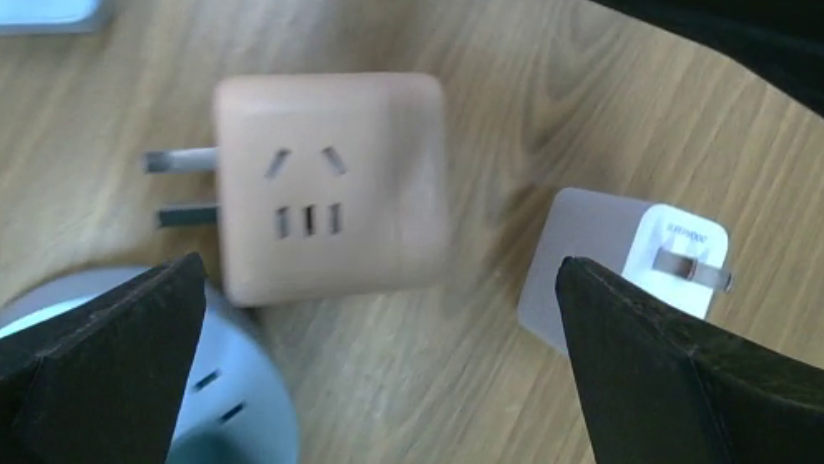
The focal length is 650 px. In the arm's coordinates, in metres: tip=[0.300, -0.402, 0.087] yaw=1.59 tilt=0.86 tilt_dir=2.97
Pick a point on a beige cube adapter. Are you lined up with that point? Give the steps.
Beige cube adapter: at (329, 162)
Spot straight below the gripper: (371, 259)
Gap right in the picture ≈ -0.011 m
Gap up in the picture ≈ 0.024 m
Picture right, in the arm's axes = (cos(yaw), sin(yaw)) = (cos(1.59), sin(1.59)) = (-0.019, 1.000)
Picture up, in the arm's axes = (-sin(yaw), cos(yaw)) = (-1.000, -0.019)
Move = gap right · picture right + gap up · picture up = -0.011 · (-0.019, 1.000) + 0.024 · (-1.000, -0.019) = (-0.024, -0.011) m
New position = tip + move = (0.300, -0.402) + (-0.024, -0.011) = (0.276, -0.413) m
Length of the move = √((-0.024)² + (-0.011)²) = 0.026 m
Lined up (within 0.02 m)? 0.026 ≥ 0.02, so no
